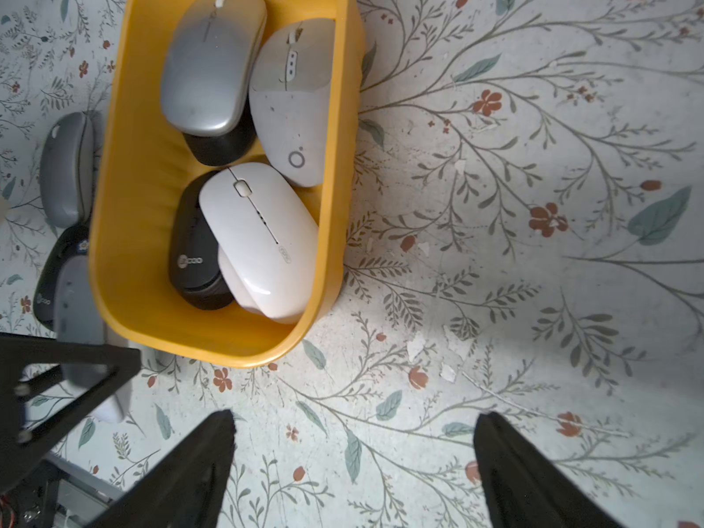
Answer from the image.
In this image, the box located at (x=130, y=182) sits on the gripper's left.
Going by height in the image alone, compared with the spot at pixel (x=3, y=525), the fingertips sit higher.
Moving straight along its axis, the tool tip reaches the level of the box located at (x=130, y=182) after 14.6 centimeters.
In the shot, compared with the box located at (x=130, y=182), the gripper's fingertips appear lower.
